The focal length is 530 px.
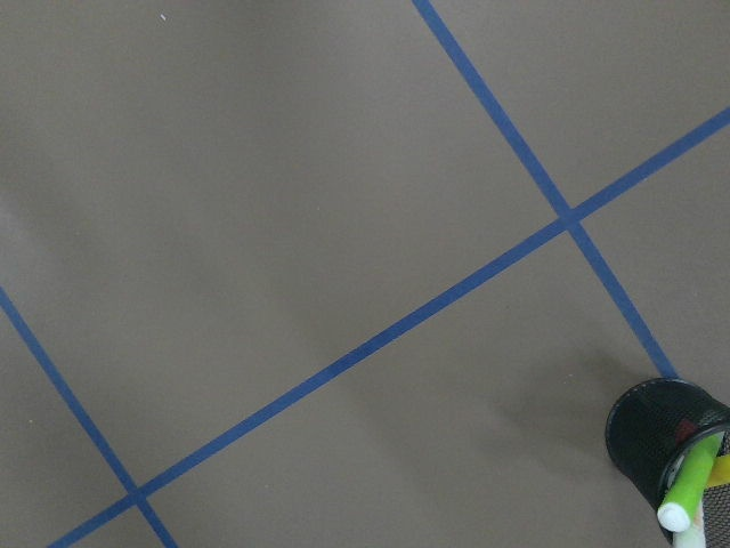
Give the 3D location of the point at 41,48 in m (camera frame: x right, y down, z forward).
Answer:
(-0.250, -0.176, 0.408)

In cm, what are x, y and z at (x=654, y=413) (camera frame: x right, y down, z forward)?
(18.9, 9.0, 34.6)

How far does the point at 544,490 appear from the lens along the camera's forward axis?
15.59 inches

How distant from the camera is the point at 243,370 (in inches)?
16.25

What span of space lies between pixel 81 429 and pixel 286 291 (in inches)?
8.19

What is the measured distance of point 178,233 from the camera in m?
0.41

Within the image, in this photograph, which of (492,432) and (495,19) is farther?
(492,432)

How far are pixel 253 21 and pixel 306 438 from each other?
1.040ft

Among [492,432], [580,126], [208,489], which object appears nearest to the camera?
[580,126]

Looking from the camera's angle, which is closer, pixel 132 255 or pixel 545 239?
pixel 545 239

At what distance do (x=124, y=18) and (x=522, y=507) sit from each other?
0.48 metres

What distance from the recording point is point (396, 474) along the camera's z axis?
1.335 ft

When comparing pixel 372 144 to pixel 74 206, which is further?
pixel 74 206

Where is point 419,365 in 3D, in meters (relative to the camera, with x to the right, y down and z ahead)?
(0.041, 0.067, 0.398)

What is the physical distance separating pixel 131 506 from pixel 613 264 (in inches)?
16.58

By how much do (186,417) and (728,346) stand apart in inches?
16.02

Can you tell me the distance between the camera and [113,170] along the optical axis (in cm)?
41.0

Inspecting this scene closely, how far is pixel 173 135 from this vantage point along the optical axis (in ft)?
1.32

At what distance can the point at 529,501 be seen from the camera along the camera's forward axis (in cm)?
39.8

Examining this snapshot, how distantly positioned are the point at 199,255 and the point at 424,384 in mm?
199

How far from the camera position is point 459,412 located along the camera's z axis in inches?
15.66

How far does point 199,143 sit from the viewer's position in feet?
1.32

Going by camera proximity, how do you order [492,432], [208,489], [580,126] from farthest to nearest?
[208,489] → [492,432] → [580,126]
